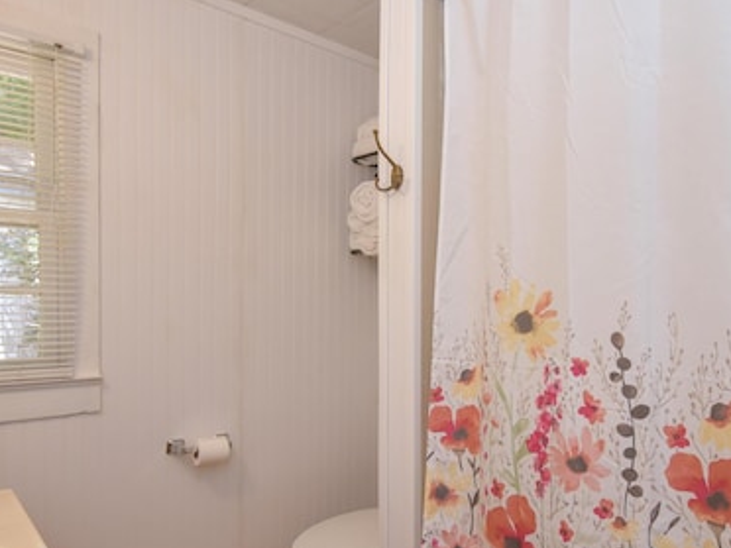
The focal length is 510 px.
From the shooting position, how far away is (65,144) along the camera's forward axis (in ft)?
5.40

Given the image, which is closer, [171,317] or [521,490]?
[521,490]

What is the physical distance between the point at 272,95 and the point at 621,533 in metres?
1.87

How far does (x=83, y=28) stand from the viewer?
1.70 m

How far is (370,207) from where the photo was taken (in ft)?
6.84

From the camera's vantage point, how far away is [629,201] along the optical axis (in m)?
0.84

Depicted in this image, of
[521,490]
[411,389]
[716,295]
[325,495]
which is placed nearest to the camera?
[716,295]

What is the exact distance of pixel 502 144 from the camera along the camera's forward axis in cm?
106

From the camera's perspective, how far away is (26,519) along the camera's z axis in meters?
1.14

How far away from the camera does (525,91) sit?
1.02 meters

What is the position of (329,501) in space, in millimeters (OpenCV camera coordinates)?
(-148, 986, 2172)

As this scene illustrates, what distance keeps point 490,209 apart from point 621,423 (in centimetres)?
49

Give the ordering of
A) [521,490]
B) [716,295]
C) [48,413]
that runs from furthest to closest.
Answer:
[48,413], [521,490], [716,295]

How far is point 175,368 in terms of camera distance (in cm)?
182

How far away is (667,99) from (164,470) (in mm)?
1798

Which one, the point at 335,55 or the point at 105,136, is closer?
the point at 105,136

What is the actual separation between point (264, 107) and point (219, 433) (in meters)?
1.24

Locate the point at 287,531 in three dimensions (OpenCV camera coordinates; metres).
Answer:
(-0.31, 1.04, 2.04)

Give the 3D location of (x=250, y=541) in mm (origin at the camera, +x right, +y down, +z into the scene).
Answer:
(-433, 1029, 1948)

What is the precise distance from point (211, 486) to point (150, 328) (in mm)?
614

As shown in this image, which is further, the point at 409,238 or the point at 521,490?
the point at 409,238

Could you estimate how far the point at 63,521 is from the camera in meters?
1.60

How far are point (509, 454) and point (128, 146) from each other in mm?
1514
